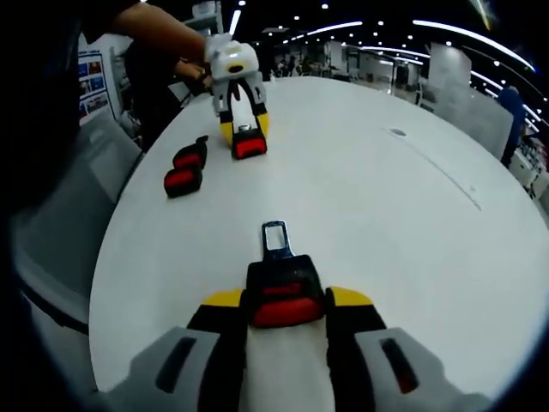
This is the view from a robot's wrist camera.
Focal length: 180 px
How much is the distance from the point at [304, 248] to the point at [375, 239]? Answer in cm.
My estimate is 6.8 cm.
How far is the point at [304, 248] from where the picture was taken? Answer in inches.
Looks like 6.1 in.
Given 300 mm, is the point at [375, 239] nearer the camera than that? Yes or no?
yes
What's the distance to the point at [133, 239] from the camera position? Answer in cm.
Maybe 17.3 cm.
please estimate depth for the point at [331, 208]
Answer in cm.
Roughly 18.4 cm from the viewpoint.
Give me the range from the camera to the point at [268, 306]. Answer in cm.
Estimated at 9.8 cm.
